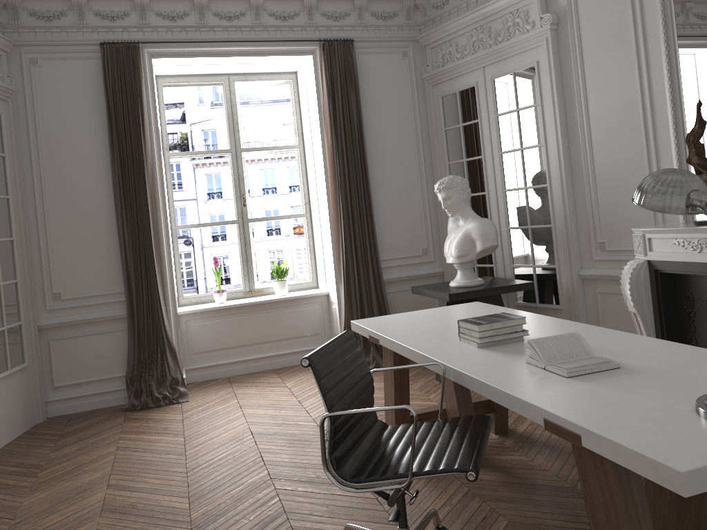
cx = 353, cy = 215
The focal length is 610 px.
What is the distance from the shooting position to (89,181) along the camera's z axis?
5.28 meters

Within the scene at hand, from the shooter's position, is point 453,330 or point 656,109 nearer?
point 453,330

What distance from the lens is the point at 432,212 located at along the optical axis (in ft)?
20.3

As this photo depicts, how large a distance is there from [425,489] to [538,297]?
2507 millimetres

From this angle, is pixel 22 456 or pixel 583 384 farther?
pixel 22 456

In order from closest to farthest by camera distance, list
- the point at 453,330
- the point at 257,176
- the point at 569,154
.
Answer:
1. the point at 453,330
2. the point at 569,154
3. the point at 257,176

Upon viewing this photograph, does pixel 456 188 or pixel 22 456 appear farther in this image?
pixel 456 188

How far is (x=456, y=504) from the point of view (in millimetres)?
2879

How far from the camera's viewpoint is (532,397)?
1.99 m

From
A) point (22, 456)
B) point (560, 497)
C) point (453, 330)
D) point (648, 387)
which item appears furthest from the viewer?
point (22, 456)

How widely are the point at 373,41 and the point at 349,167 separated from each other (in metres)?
1.31

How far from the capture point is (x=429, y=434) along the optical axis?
2354mm

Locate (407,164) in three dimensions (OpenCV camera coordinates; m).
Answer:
(0.54, -0.51, 6.14)

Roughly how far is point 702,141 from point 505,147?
1714mm

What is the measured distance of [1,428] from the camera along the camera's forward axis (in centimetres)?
442

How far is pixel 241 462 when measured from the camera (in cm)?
368

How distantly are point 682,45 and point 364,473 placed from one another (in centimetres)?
341

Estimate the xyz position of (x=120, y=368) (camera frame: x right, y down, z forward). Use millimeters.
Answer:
(-2019, 1323, 5287)

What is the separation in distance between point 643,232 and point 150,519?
10.8 ft

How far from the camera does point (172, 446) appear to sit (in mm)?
4070

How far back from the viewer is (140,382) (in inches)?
204

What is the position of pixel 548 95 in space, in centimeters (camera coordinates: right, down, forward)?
(156, -96, 488)

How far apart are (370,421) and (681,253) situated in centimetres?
228
